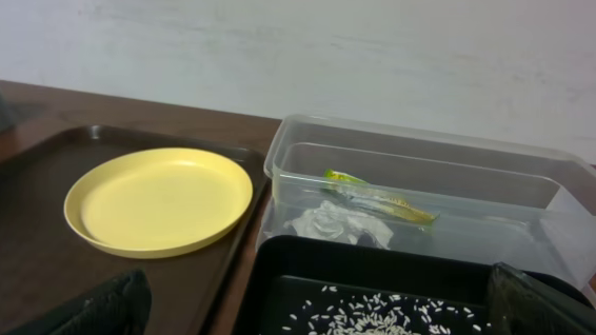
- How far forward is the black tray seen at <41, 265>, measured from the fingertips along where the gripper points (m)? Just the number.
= 0.158
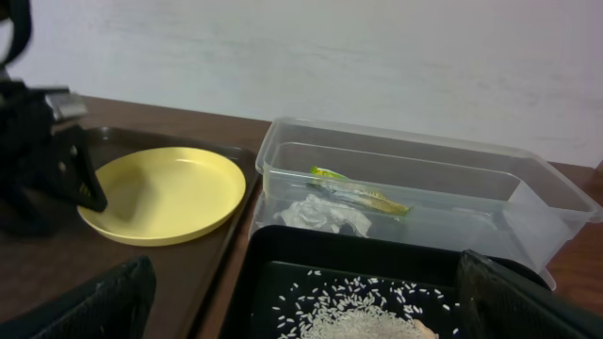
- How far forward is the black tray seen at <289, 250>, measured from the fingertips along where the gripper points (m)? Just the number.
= 0.171
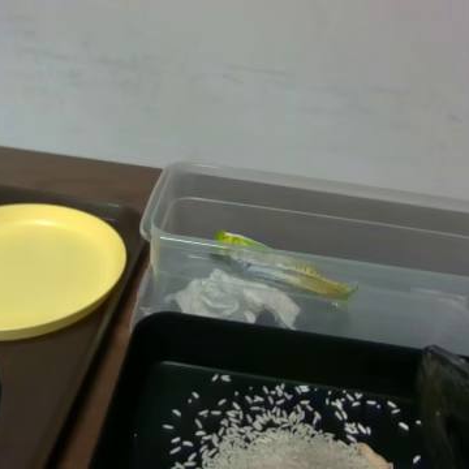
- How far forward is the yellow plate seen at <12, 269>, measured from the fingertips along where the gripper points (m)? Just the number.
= 0.257
